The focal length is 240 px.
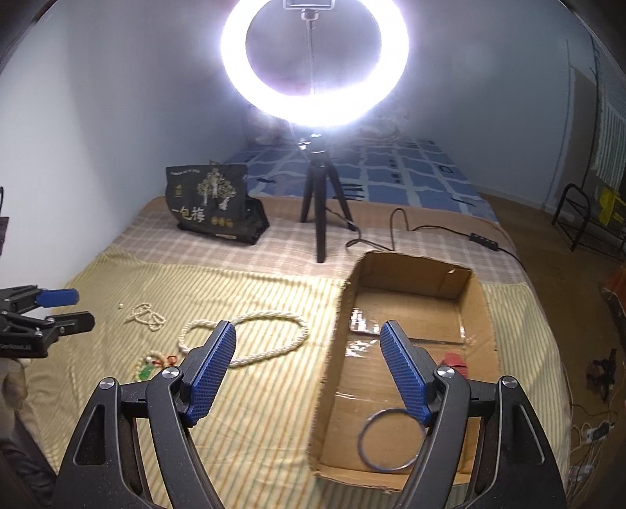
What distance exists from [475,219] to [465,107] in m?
1.178

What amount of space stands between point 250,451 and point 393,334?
0.650 ft

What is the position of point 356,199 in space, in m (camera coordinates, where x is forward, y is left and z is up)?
(0.583, -0.122, 0.153)

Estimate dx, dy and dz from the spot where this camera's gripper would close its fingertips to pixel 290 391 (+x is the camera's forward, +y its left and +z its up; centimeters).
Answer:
(10.0, 1.9, -10.3)

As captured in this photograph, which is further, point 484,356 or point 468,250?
point 468,250

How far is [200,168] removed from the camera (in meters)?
0.400

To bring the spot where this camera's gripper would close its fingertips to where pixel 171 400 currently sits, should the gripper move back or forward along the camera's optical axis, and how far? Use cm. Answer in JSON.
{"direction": "back", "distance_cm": 7.2}

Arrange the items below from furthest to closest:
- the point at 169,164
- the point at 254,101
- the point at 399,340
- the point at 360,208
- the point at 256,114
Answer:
the point at 256,114, the point at 169,164, the point at 360,208, the point at 254,101, the point at 399,340

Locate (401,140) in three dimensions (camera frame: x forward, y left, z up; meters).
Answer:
(1.128, -0.510, 0.650)

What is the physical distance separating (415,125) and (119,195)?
5.099 feet

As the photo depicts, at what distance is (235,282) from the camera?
14.19 inches

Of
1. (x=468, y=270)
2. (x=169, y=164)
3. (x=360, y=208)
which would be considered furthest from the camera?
(x=169, y=164)

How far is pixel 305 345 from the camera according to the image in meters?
0.274

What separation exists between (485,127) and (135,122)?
1.815m

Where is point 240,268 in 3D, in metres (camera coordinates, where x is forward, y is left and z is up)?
(0.385, 0.111, -0.014)

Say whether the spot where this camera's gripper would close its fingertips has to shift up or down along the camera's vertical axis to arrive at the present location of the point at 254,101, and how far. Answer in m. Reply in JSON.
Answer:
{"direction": "up", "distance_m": 0.267}

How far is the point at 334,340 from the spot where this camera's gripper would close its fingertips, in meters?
0.095

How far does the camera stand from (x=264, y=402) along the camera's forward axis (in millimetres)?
220

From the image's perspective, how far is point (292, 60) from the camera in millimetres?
246

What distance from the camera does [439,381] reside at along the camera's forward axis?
67 millimetres

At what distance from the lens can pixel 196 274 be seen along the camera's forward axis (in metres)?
0.376

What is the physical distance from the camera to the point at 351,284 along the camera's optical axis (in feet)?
0.929

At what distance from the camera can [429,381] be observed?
6.7 cm

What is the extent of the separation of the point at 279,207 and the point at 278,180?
0.197 m

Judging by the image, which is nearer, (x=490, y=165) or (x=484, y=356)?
(x=484, y=356)

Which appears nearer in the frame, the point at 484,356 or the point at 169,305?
the point at 484,356

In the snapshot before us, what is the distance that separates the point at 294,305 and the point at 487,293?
30.2 centimetres
